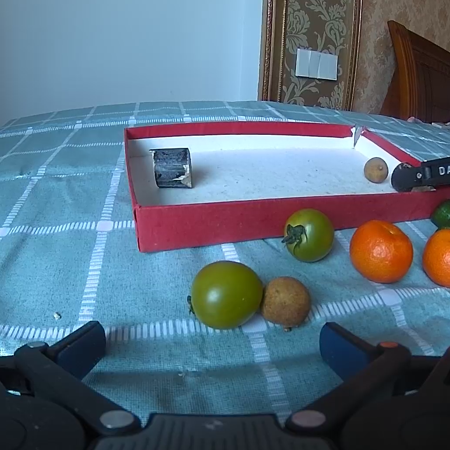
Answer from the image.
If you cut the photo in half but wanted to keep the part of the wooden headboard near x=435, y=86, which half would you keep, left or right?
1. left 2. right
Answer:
2.
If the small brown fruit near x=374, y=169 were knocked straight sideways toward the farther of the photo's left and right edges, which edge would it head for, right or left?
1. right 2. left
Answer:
2.
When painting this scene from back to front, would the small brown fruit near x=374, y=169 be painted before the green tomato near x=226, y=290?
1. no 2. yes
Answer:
2.
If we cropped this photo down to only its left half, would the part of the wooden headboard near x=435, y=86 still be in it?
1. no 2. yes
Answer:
1.
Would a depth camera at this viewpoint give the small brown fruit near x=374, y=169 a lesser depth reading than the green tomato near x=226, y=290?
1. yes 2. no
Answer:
2.
